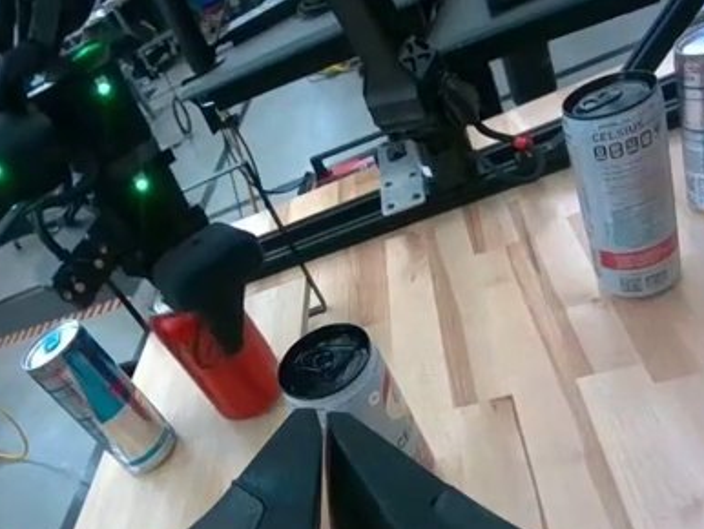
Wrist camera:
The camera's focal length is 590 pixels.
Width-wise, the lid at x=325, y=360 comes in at 5.3 cm.
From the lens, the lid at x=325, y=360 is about 31.8 cm away.
